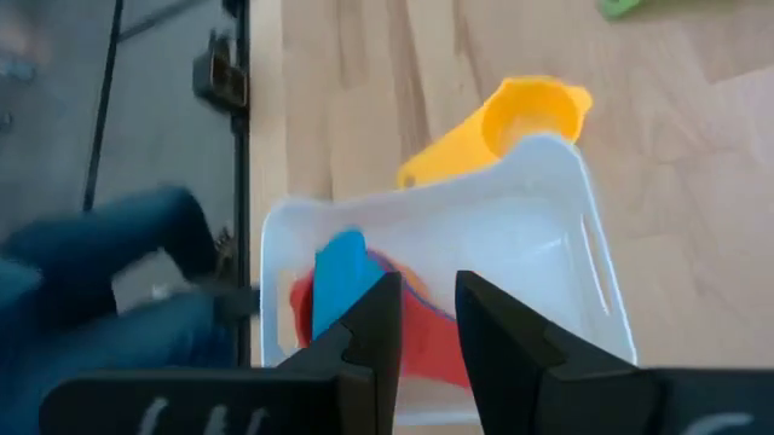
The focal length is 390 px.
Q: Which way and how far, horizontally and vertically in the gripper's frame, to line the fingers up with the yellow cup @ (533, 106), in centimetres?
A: Right 9.0 centimetres, up 3.4 centimetres.
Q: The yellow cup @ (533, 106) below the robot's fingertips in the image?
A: No.
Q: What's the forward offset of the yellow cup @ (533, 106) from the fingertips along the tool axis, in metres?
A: 0.185 metres.
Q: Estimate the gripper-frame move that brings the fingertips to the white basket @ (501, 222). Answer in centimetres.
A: Right 6.8 centimetres, down 4.2 centimetres, forward 16.0 centimetres.
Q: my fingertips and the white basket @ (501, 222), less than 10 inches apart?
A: Yes.
